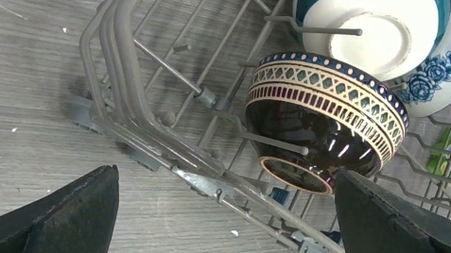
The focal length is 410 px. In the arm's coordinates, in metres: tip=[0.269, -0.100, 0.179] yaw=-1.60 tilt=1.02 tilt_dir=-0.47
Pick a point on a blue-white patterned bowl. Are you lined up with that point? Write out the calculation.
Blue-white patterned bowl: pixel (442, 78)
Spot straight below the gripper: (209, 172)
Offset right in the picture ≈ 0.229 m
Offset up in the picture ≈ 0.055 m
Picture right, in the arm's axes = (cos(yaw), sin(yaw)) = (cos(-1.60), sin(-1.60)) = (-0.029, -1.000)
Picture up, in the arm's axes = (-sin(yaw), cos(yaw)) = (1.000, -0.029)
Move = offset right × picture right + offset up × picture up = 0.229 × (-0.029, -1.000) + 0.055 × (1.000, -0.029) = (0.048, -0.231) m
Goal = tip + move = (0.269, -0.100) + (0.048, -0.231) = (0.317, -0.331) m
Distance to move = √(0.048² + (-0.231)²) = 0.236 m
Lined up (within 0.02 m)? 0.236 ≥ 0.02, so no
